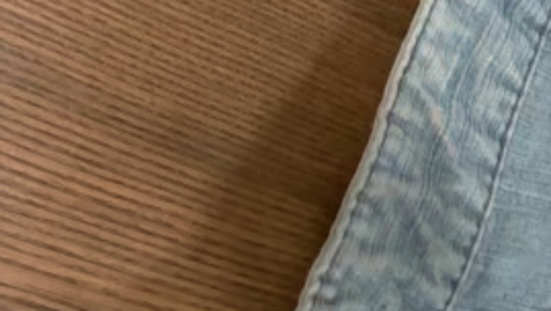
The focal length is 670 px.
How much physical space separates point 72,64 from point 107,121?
0.63 inches

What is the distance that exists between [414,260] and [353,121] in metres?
0.043

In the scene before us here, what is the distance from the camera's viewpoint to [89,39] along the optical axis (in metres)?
0.160

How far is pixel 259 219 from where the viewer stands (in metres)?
0.178

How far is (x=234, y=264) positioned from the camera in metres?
0.177

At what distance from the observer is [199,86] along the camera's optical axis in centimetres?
16.9

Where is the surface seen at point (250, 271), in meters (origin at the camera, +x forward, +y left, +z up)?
(0.179, 0.007, -0.031)

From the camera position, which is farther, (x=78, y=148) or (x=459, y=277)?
(x=459, y=277)

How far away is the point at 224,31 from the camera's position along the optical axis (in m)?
0.170

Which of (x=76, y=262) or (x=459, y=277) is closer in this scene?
(x=76, y=262)

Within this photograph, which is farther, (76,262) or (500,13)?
(500,13)

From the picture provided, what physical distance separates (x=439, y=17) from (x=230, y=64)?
0.061 meters

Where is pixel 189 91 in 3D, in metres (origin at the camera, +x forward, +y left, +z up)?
(0.168, 0.022, 0.016)

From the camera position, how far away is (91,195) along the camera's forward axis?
6.44 inches

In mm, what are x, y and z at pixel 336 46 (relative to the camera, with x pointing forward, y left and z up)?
(180, -16, 30)

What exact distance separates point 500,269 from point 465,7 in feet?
0.252

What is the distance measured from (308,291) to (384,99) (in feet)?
0.187

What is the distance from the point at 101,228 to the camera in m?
0.165

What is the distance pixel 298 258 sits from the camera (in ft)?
0.600

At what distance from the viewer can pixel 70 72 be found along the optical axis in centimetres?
15.9

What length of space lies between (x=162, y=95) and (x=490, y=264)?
107mm
